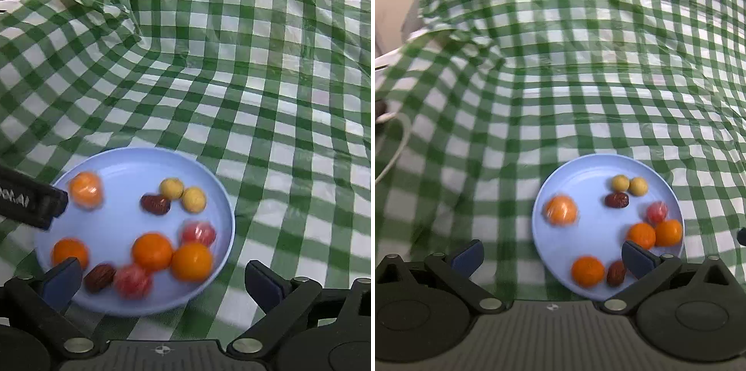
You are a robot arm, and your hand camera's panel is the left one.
[INFO] the date at pixel <99, 277> width, estimated: 2.0 centimeters
[INFO] the wrapped red fruit at pixel <133, 281> width, estimated: 3.3 centimeters
[INFO] distance the wrapped red fruit at pixel <133, 281> to the light blue plate at pixel <120, 223>: 7.8 centimeters
[INFO] the light blue plate at pixel <120, 223> vs the date at pixel <99, 277> farther: the light blue plate
[INFO] the wrapped red fruit at pixel <133, 281> camera distance: 23.1 centimeters
